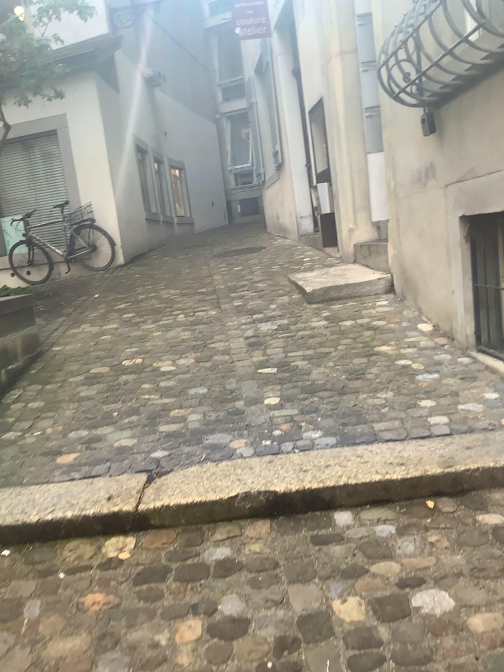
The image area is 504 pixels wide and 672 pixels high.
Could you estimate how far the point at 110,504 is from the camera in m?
2.06

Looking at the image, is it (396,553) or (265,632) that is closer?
(265,632)

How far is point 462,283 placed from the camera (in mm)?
3023

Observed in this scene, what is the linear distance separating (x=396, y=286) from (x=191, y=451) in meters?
2.37

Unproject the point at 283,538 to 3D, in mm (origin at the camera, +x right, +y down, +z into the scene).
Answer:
(110, 704, 1868)

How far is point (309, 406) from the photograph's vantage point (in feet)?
8.71

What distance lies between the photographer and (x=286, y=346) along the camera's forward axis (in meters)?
3.43

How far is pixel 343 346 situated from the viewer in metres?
3.32

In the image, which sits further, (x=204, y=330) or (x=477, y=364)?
(x=204, y=330)

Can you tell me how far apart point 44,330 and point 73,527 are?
259cm

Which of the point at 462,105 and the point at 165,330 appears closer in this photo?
the point at 462,105

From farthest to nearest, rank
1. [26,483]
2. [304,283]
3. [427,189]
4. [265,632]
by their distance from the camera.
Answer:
[304,283], [427,189], [26,483], [265,632]

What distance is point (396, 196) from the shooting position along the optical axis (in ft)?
12.6

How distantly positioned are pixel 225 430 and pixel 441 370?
116 centimetres

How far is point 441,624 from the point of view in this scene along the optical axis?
1502 mm

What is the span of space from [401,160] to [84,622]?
3.17 m

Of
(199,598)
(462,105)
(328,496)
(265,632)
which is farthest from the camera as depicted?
(462,105)

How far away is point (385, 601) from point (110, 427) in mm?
1545

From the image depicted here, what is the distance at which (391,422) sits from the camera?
242 centimetres

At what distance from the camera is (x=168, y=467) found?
2.27 metres

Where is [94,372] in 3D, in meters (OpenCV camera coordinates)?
(-0.95, 0.27, 3.37)

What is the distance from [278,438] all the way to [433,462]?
2.12 ft

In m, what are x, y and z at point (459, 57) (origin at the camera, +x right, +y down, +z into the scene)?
(0.95, -1.23, 2.53)
